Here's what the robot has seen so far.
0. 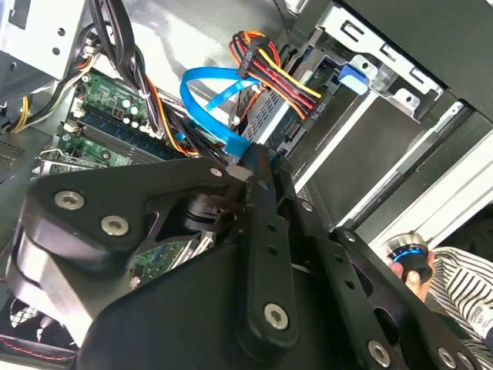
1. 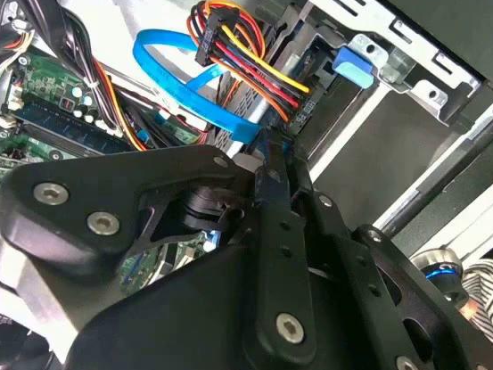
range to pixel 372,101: 15.2 cm
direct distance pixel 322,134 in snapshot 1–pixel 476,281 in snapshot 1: 71.2 cm
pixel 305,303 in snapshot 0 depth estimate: 8.0 cm
